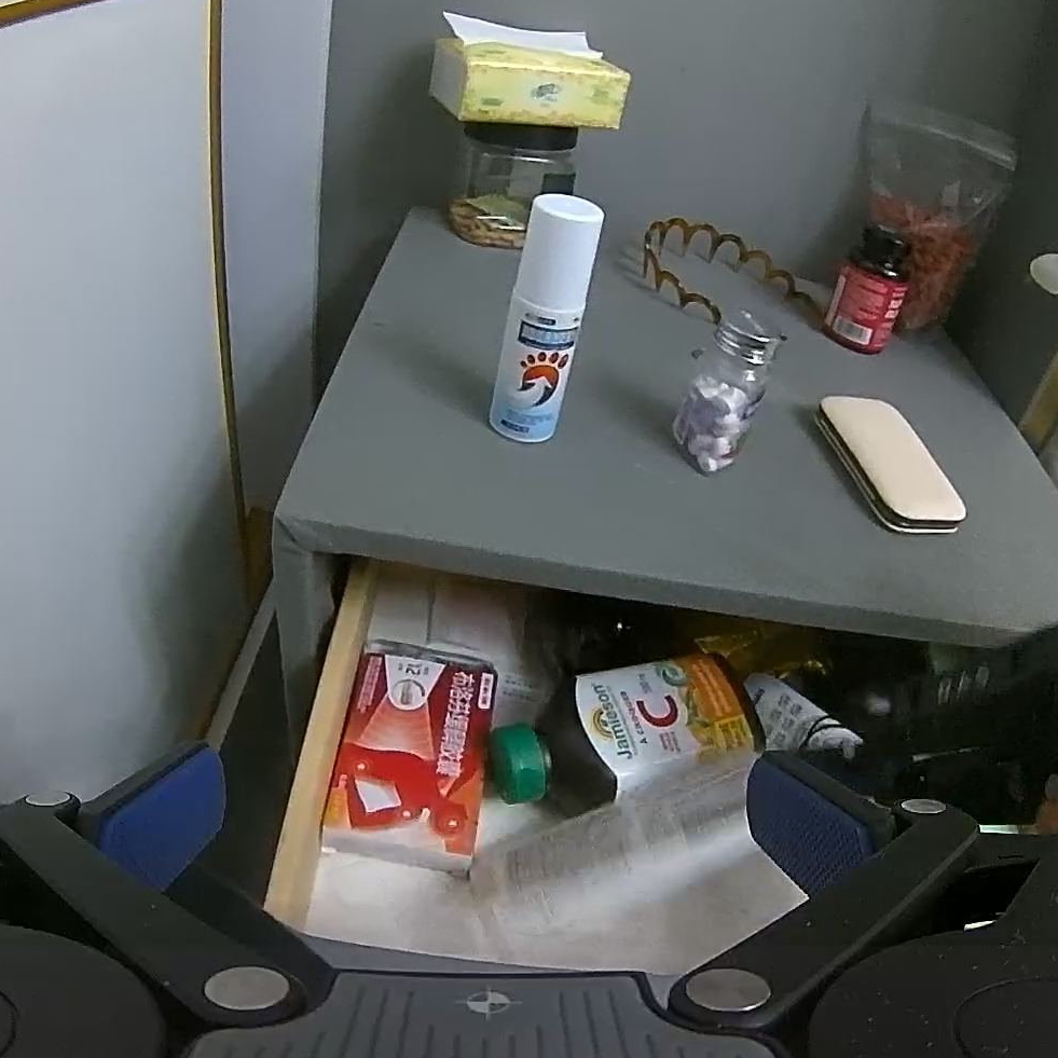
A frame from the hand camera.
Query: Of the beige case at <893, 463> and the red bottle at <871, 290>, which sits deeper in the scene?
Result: red bottle
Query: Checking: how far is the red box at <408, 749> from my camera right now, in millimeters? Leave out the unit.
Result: 407
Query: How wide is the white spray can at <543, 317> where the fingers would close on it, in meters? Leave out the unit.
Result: 0.036
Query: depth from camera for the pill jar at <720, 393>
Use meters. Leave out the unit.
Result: 0.391
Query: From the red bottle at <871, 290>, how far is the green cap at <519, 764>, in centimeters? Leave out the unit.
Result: 43.3
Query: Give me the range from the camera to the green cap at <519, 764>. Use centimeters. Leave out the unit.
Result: 38.6
